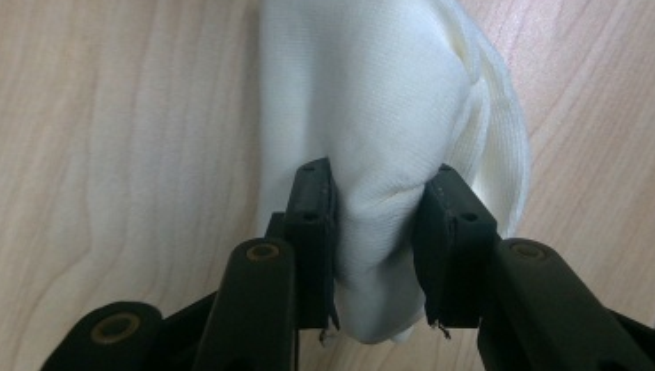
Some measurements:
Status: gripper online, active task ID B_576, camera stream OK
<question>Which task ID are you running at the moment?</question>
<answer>B_576</answer>
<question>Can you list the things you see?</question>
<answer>White cloth item, black gripper, wood-grain surface</answer>
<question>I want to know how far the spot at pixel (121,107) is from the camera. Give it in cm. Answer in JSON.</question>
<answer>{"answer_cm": 12.7}</answer>
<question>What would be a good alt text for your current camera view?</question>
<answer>A black two-jawed gripper pinches a folded white cloth item over a pale wood-grain surface.</answer>
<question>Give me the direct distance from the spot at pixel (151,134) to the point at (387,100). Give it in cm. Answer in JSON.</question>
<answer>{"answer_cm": 8.3}</answer>
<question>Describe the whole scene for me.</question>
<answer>My black gripper's two jaws are closed around a bunched-up piece of white fabric. Beneath it is a light surface with a wood-grain pattern. I can't see any other objects around it.</answer>
